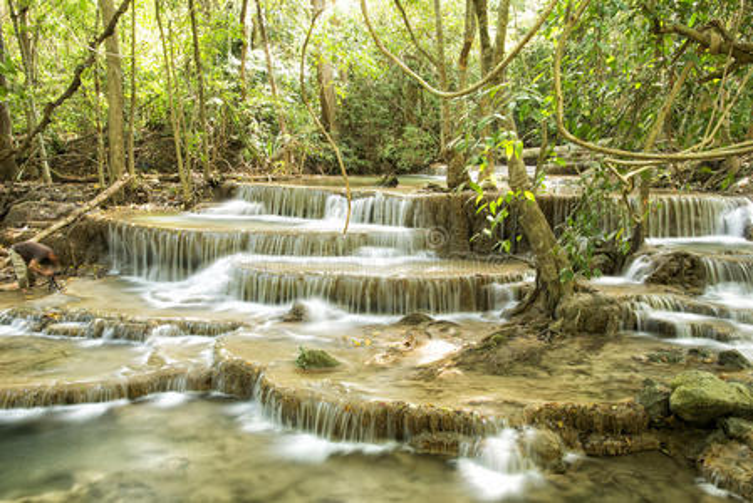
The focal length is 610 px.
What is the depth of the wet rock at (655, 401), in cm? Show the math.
Edges: (653, 379), (653, 423)
True size ≈ 35.6 cm
Size in the image = 423 − 379 = 44 px
Depth = focal length × true size ÷ size in the image = 610 × 35.6 ÷ 44 = 493.5 cm
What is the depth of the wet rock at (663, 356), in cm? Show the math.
Edges: (646, 356), (683, 356)
True size ≈ 37.4 cm
Size in the image = 683 − 646 = 37 px
Depth = focal length × true size ÷ size in the image = 610 × 37.4 ÷ 37 = 616.6 cm
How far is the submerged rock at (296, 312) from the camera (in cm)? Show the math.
Edges: (281, 317), (308, 317)
True size ≈ 36.5 cm
Size in the image = 308 − 281 = 27 px
Depth = focal length × true size ÷ size in the image = 610 × 36.5 ÷ 27 = 824.6 cm
